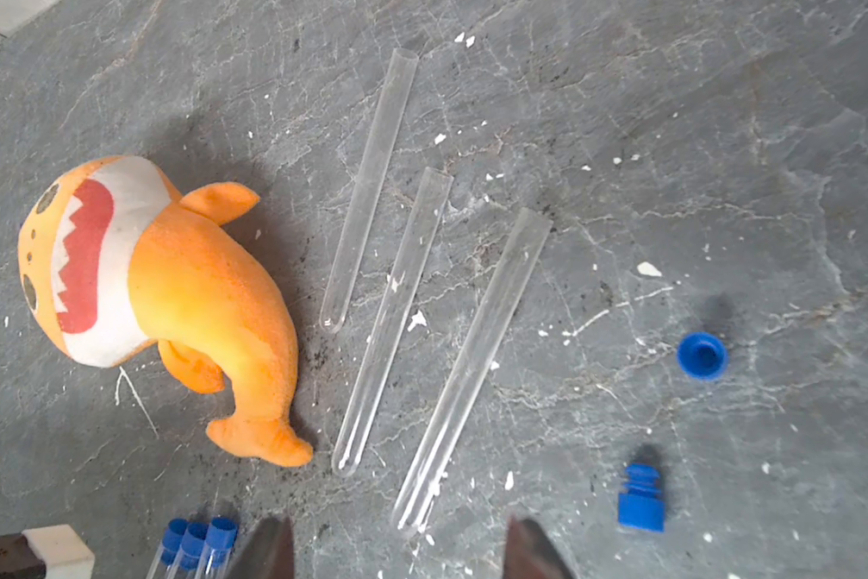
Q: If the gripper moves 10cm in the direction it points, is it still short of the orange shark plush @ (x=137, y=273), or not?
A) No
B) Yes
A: B) Yes
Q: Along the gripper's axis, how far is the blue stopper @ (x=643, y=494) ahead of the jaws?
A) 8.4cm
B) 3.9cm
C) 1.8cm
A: A) 8.4cm
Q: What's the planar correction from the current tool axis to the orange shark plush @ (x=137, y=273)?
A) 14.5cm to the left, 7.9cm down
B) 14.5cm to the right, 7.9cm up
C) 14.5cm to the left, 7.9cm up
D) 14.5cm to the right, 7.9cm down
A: A) 14.5cm to the left, 7.9cm down
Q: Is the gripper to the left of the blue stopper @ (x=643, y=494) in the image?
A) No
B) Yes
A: B) Yes
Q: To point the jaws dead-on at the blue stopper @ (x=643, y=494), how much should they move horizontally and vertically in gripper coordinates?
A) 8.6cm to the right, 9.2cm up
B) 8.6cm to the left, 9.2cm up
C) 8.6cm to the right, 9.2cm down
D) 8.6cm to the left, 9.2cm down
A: C) 8.6cm to the right, 9.2cm down
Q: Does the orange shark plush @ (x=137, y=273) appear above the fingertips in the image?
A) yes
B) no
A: A) yes
